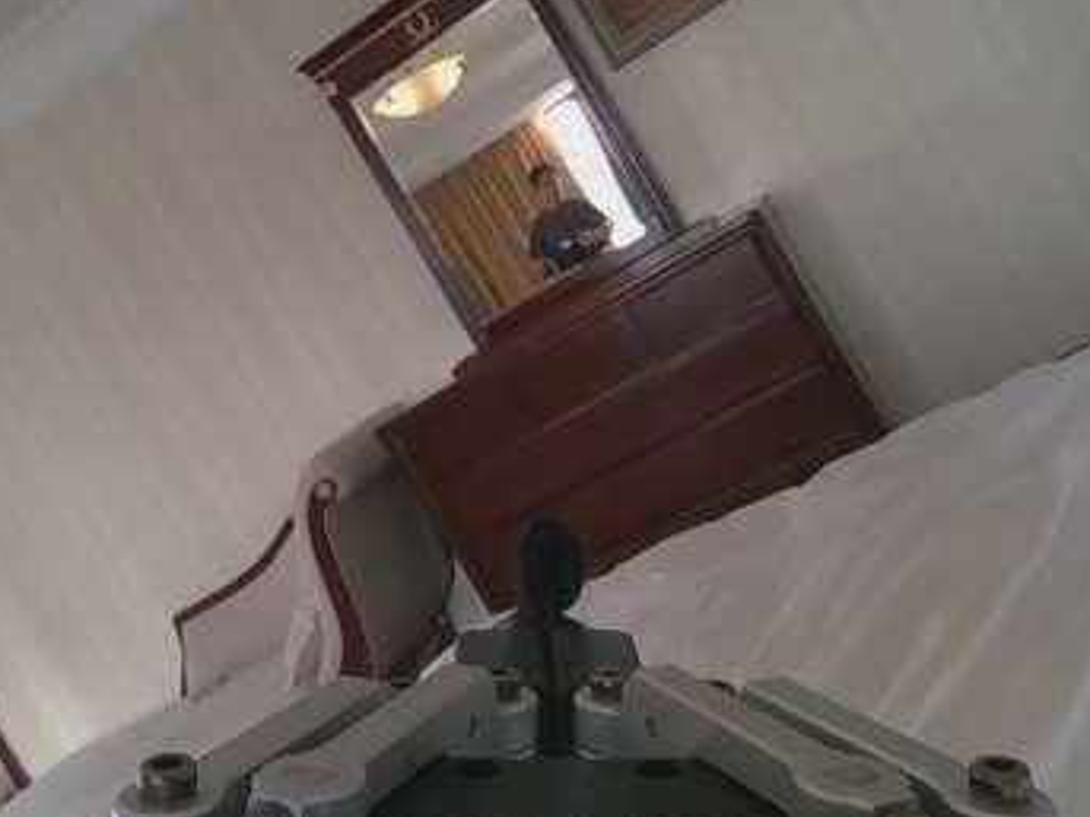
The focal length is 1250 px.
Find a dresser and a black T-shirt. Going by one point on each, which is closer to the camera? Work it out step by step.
Dresser: at (672, 386), depth ~ 315.0 cm
Black T-shirt: at (573, 230), depth ~ 359.0 cm
Comparison: 315.0 < 359.0
Answer: dresser
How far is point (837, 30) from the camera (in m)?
3.333
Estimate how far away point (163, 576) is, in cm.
420.0
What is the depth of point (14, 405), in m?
4.216
